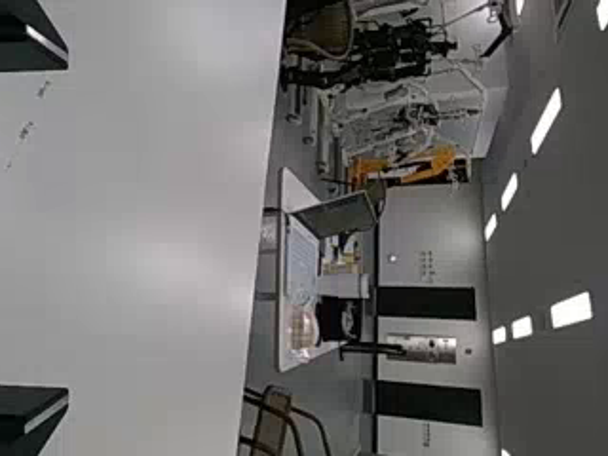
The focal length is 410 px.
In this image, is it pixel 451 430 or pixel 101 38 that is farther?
pixel 451 430

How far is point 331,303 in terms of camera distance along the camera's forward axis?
62.53 inches

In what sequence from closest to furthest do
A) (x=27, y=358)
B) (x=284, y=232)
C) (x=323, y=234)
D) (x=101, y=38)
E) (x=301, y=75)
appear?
(x=27, y=358) < (x=101, y=38) < (x=284, y=232) < (x=323, y=234) < (x=301, y=75)

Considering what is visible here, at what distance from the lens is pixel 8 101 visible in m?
0.258

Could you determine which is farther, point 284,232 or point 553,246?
point 553,246

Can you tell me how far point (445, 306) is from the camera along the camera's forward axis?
9.844 m

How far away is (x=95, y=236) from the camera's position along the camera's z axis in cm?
33.5

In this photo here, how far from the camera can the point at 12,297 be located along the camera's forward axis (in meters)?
0.261

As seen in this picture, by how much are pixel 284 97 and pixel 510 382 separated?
7045mm

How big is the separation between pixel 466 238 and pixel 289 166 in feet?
23.810

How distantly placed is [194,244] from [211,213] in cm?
6.0

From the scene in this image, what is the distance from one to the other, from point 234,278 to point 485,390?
33.841 feet

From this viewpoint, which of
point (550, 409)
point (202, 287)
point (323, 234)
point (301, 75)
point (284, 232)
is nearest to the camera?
point (202, 287)

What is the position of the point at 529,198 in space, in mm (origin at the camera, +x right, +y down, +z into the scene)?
(3293, -436, 6312)

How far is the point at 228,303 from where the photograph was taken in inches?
23.11

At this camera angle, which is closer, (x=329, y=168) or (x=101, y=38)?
(x=101, y=38)

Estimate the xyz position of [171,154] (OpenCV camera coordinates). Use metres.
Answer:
(-0.149, -0.083, 0.454)

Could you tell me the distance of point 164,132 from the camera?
17.33 inches

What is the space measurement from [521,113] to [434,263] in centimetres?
427.0

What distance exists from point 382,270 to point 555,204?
17.328 feet

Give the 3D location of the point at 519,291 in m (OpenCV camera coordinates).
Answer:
(3.538, 1.052, 7.078)

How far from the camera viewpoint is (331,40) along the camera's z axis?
91.28 inches

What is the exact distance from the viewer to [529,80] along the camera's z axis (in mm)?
6176
